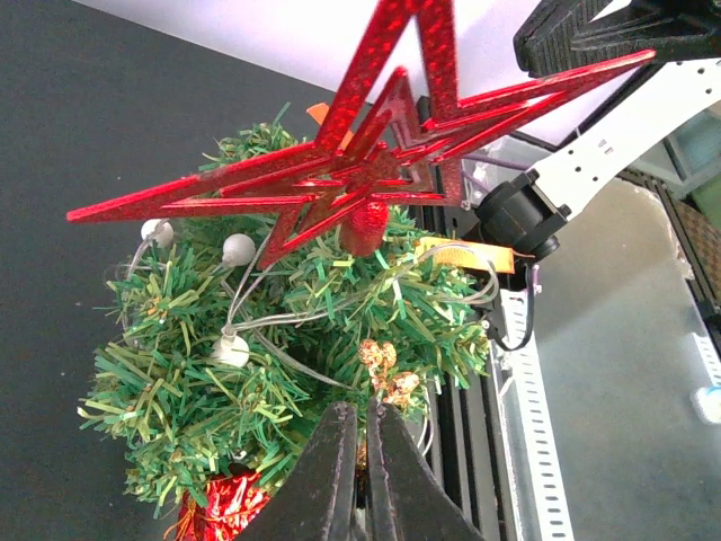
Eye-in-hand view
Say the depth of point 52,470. 12.1 in.
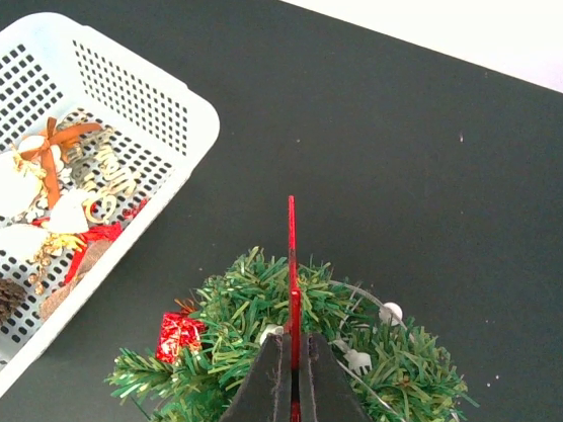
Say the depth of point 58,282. 16.7 in.
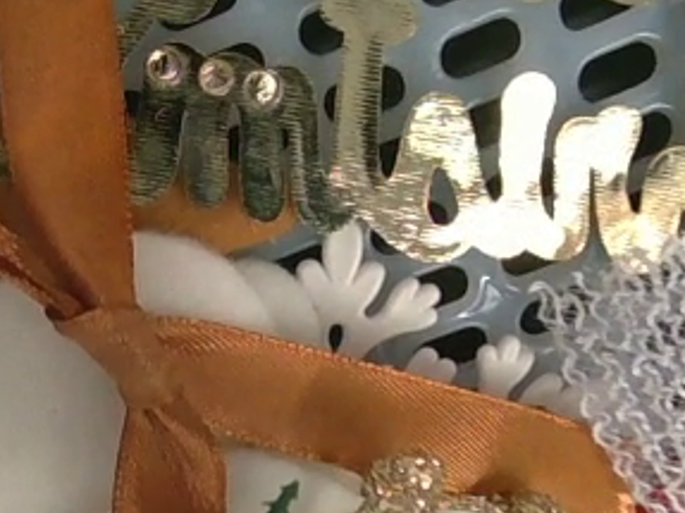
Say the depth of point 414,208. 4.9 in.
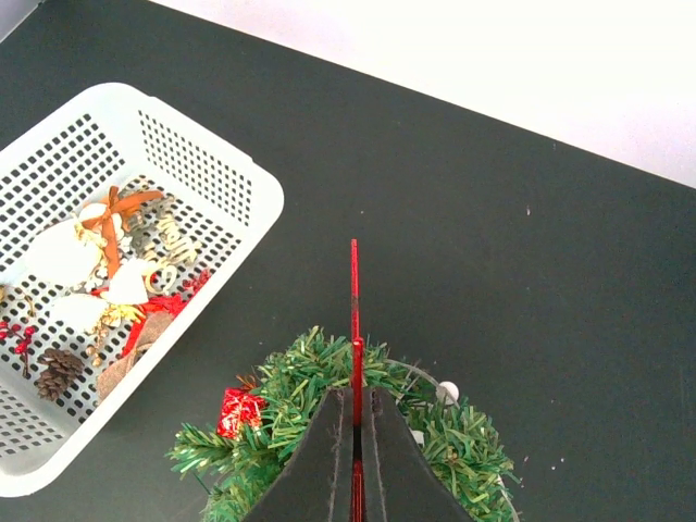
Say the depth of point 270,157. 22.6 in.
